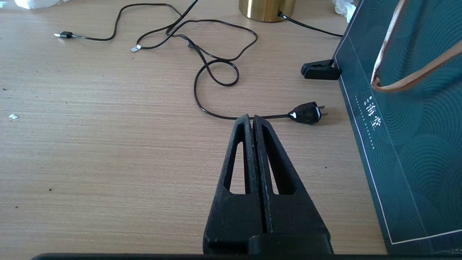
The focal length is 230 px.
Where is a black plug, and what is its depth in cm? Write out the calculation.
Location: (307, 115)
Opposite edges: (304, 103), (311, 124)
Size in pixels = √((311 - 304)² + (124 - 103)²) = 22 px
Physical size ≈ 3.5 cm
Depth = focal length · physical size / size in pixels = 230 · 3.5 / 22 = 36.6 cm
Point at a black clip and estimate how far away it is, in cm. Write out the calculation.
Location: (316, 70)
Opposite edges: (301, 69), (339, 69)
Size in pixels = 339 - 301 = 38 px
Physical size ≈ 7.1 cm
Depth = focal length · physical size / size in pixels = 230 · 7.1 / 38 = 43.0 cm
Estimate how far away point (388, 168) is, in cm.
28.5
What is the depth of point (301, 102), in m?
0.401
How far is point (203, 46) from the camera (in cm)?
46.2
